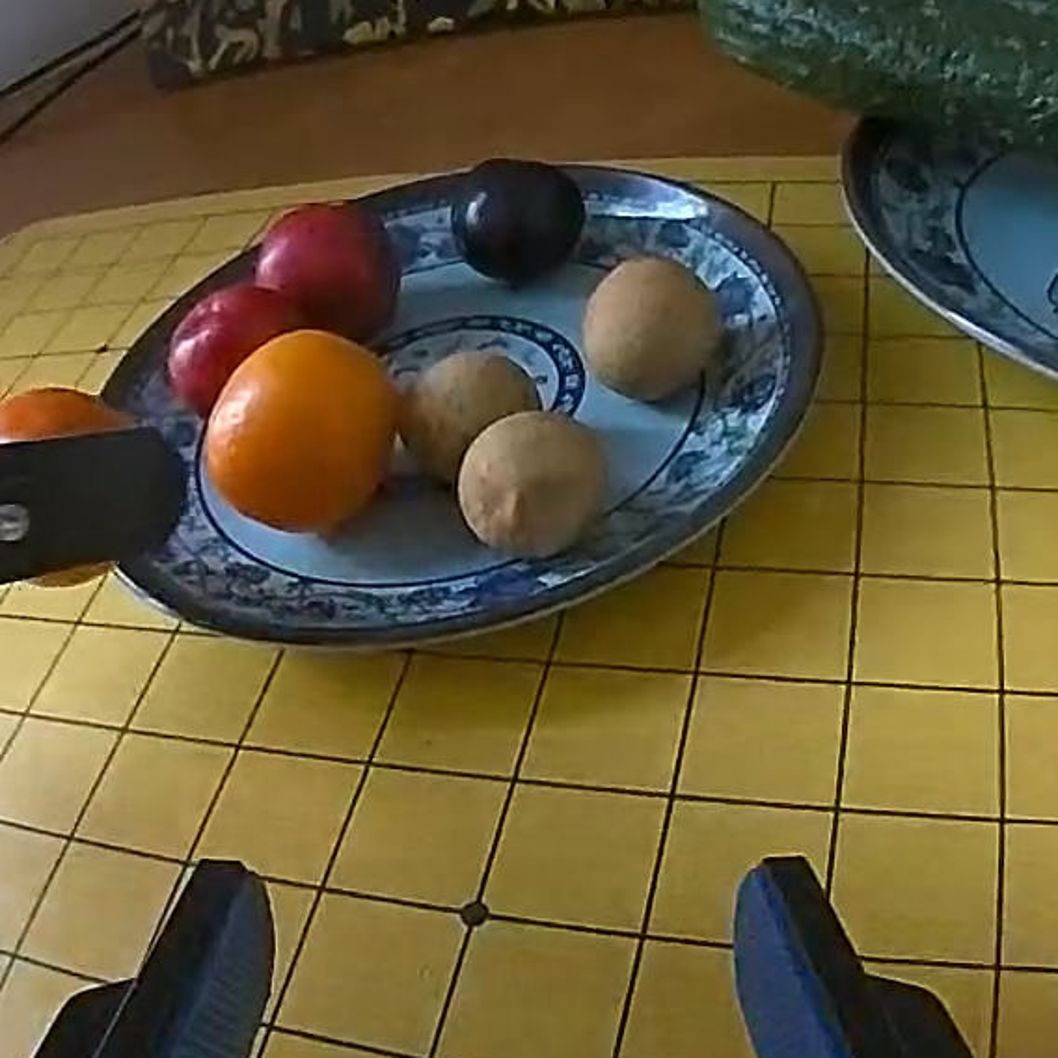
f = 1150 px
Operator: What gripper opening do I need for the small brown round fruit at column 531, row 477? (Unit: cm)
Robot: Approx. 2.4cm
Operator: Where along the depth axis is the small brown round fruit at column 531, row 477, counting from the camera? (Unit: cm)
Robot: Approx. 17.7cm
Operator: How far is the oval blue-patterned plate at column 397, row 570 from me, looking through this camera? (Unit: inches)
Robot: Approx. 7.7in
